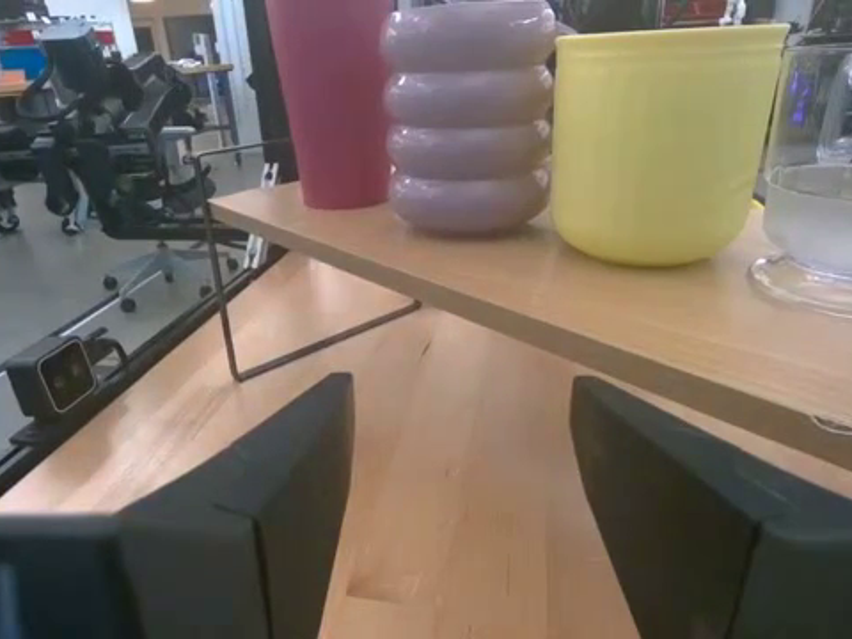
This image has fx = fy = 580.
<question>Before grasping the lime-yellow mug at <664, 91>, does the gripper need to go left?</question>
<answer>no</answer>
<question>How far ahead, along the approach direction, is the red tumbler at <325, 29> from the gripper fingers, in meters?</question>
<answer>0.247m</answer>
<question>Can you tell how far the lime-yellow mug at <664, 91> is from the camera, in meters?</question>
<answer>0.203m</answer>
<question>Is the red tumbler at <325, 29> left or right of the robot hand?</question>
<answer>left</answer>
